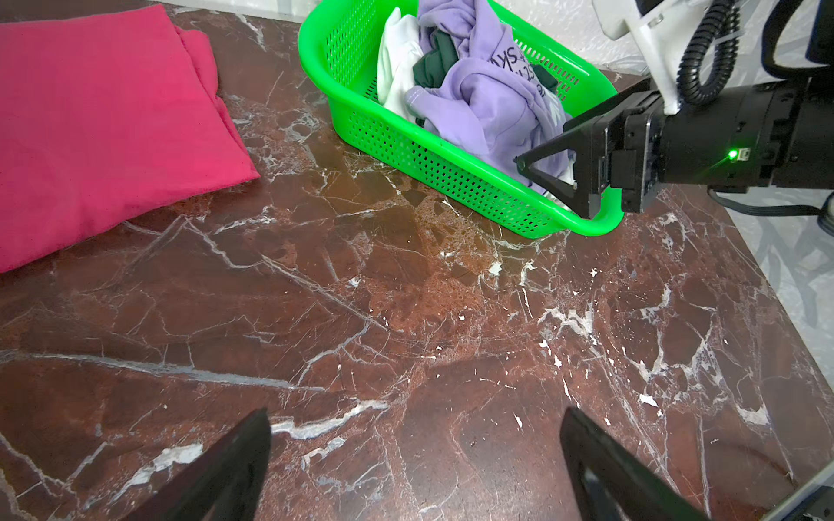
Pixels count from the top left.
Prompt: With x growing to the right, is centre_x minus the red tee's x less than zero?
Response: no

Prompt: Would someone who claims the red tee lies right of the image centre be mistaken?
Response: yes

